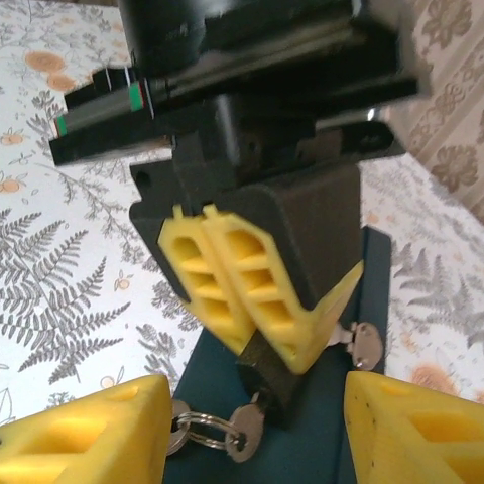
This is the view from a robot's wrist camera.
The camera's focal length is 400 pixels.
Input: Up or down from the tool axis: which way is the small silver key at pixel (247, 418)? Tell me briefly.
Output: You'd move down.
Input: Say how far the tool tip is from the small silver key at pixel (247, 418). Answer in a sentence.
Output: The small silver key at pixel (247, 418) lies roughly 32 millimetres from the fingertips.
